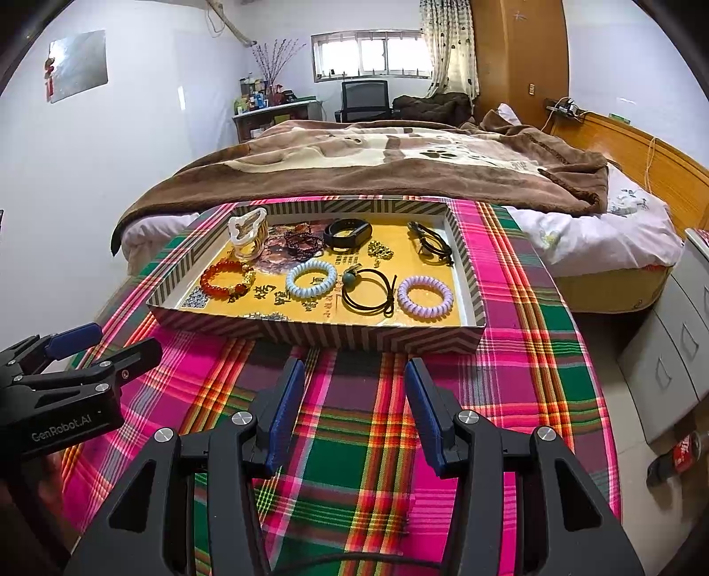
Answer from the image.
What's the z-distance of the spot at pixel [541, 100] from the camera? Approx. 1201 millimeters.
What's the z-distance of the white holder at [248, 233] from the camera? Approx. 308 millimeters.
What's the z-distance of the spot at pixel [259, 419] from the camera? Approx. 76 millimeters.
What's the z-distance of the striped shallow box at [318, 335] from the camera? Approx. 209 millimeters.
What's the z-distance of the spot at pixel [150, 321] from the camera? Approx. 263 millimeters.
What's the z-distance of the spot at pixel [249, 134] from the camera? Approx. 2097 millimeters.
